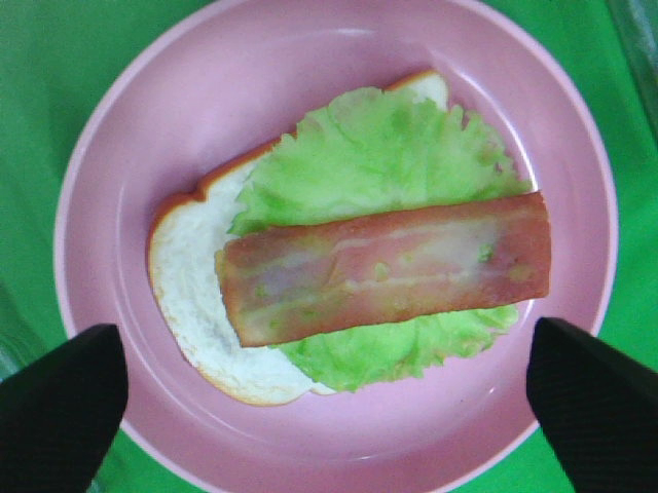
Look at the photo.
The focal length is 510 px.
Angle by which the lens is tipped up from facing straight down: 16 deg
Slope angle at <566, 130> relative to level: 55 deg
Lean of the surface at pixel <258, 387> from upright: 80 deg
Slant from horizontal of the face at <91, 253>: 55 deg
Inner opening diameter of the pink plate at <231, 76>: 19.7cm
